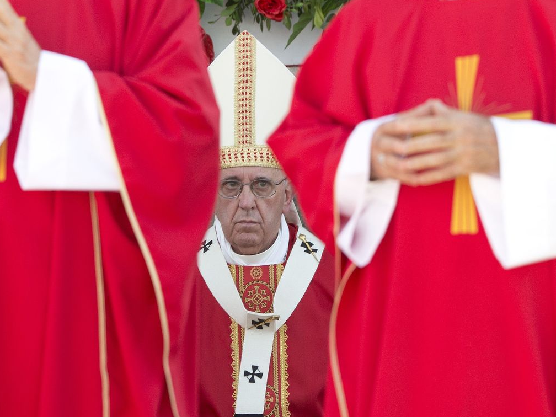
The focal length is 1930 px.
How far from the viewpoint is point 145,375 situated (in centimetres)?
538

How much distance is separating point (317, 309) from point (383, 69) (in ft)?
10.5

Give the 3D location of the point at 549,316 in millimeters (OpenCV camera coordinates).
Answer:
(685, 272, 4873)

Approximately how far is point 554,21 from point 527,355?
0.92m

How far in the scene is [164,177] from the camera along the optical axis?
5.21 m

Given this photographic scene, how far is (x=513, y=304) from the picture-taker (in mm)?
4797

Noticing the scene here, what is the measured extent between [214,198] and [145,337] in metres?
0.48

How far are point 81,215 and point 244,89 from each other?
329 centimetres

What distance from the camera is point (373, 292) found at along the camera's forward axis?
516 cm

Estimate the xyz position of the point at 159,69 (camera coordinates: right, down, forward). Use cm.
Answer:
(-33, -38, 530)

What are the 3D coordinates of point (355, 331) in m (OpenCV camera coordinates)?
(0.21, 0.34, 5.27)

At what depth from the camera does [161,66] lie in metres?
5.31

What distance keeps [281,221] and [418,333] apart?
3986mm

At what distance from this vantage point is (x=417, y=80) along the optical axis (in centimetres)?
526

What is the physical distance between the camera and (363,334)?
201 inches

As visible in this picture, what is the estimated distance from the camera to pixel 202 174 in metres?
5.47

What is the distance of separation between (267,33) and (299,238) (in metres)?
2.23

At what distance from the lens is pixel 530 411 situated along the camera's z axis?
4.75 meters
